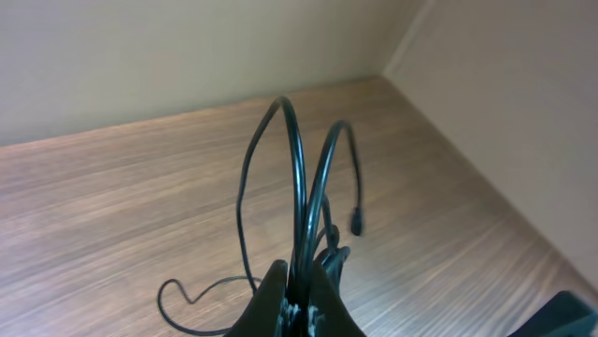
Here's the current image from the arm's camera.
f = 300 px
The depth of the spot at x=460, y=148 exceeds that of the spot at x=149, y=17 by 34.2 cm.
Relative to the camera, the spot at x=271, y=164 sits at a depth of 60.0 cm.
Straight-line distance, the spot at x=149, y=17 to the spot at x=149, y=290: 40.1 cm.
The range from the camera to the spot at x=25, y=101 is 45.5 cm.
